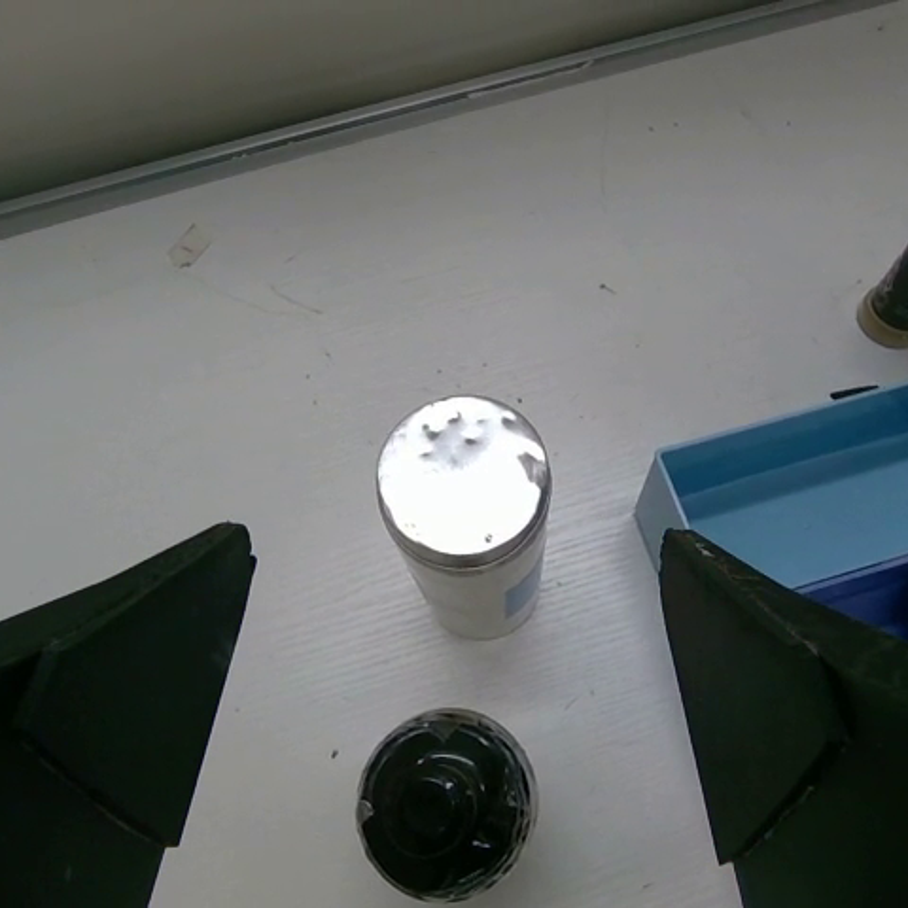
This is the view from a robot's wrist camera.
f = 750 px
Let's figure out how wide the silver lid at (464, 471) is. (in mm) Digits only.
56
